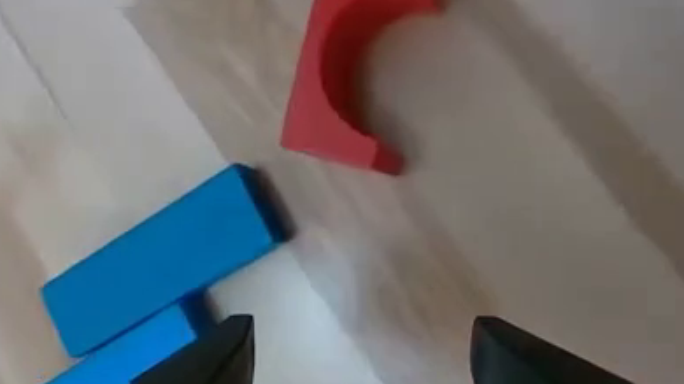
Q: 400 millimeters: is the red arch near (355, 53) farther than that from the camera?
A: No.
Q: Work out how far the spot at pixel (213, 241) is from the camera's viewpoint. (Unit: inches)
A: About 7.1 inches.
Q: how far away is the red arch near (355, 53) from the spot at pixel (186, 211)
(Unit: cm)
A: About 7.4 centimeters.
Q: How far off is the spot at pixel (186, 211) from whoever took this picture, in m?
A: About 0.184 meters.
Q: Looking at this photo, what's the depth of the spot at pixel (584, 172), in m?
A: About 0.169 meters.
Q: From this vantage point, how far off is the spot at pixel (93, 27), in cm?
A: About 21.2 centimeters.
